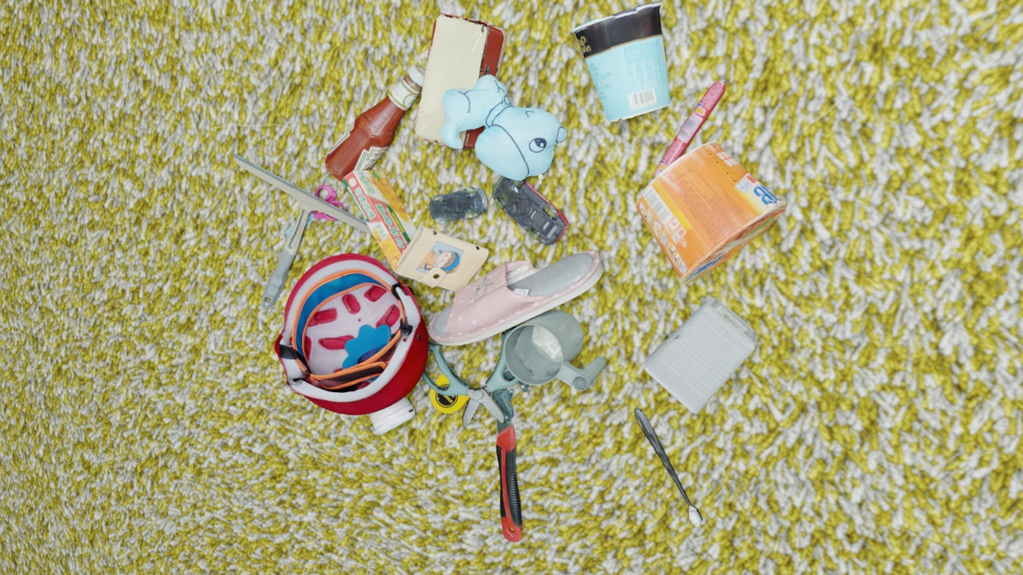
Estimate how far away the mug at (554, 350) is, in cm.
99.1
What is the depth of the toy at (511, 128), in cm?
95.9
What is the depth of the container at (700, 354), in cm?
92.2
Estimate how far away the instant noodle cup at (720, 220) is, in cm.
86.5
